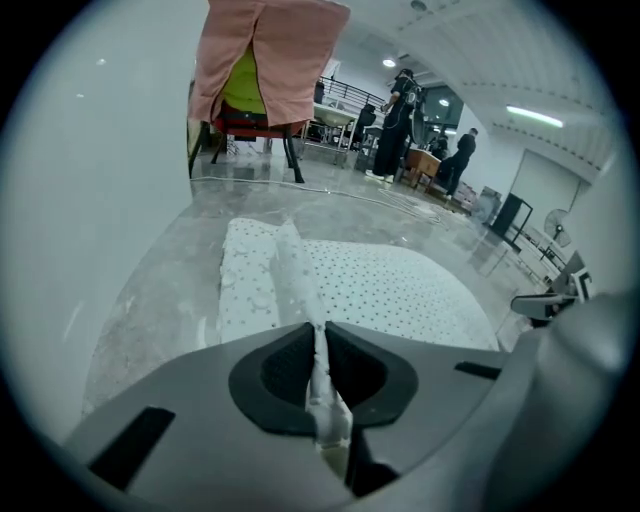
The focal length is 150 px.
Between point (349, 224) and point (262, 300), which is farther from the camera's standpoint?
point (349, 224)

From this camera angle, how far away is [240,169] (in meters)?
0.78

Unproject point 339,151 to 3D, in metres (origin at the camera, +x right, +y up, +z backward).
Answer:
(0.337, 1.516, -2.026)

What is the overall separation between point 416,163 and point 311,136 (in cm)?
205.2

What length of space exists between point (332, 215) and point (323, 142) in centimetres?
245.5

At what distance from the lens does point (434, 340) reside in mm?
167

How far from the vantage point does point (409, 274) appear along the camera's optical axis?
28.1cm

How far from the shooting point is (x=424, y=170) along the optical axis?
240.4 cm

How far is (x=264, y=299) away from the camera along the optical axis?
151mm

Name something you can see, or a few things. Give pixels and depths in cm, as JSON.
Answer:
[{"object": "mat", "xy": [385, 294], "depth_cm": 22.5}]

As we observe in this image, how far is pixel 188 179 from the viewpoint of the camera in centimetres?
31.6

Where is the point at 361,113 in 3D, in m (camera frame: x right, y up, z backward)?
(0.933, 2.913, -2.446)

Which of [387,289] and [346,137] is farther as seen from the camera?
[346,137]

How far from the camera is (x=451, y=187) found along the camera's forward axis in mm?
2515

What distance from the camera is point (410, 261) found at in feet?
1.06

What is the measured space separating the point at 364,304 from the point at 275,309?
12.1cm

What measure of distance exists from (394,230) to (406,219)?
0.22 m

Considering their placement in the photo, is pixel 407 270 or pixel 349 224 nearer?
pixel 407 270
